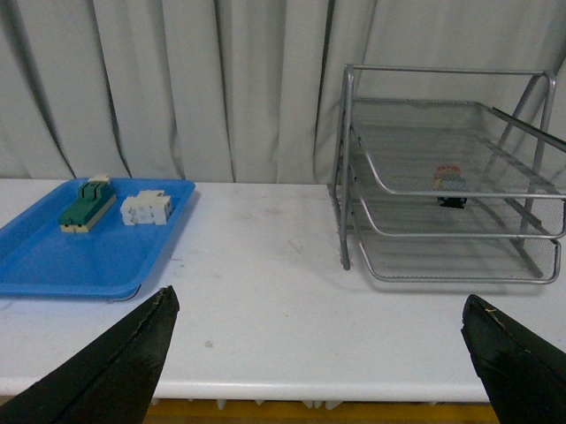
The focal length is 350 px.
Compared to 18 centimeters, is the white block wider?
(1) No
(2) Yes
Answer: 1
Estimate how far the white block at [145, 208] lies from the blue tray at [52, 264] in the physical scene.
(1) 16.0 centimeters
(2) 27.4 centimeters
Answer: 1
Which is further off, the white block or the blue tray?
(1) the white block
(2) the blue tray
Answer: 1
